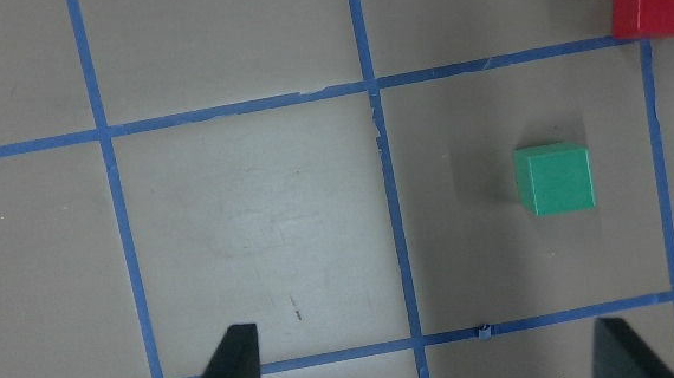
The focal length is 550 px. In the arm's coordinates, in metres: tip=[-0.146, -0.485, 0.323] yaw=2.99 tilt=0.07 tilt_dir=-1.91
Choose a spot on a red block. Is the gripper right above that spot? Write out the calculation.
Red block: at (655, 4)
Going straight down, the gripper lands at: (391, 185)
Error right in the picture: about 0.208 m
Error up in the picture: about 0.146 m
Picture right, in the arm's axes = (cos(yaw), sin(yaw)) = (cos(2.99), sin(2.99)) = (-0.989, 0.151)
Picture up, in the arm's axes = (-sin(yaw), cos(yaw)) = (-0.151, -0.989)
Move = error right * picture right + error up * picture up = 0.208 * (-0.989, 0.151) + 0.146 * (-0.151, -0.989) = (-0.228, -0.113) m
New position = tip + move = (-0.146, -0.485) + (-0.228, -0.113) = (-0.374, -0.598) m
Length of the move = sqrt((-0.228)^2 + (-0.113)^2) = 0.254 m
Lined up (within 0.02 m)? 0.254 >= 0.02, so no
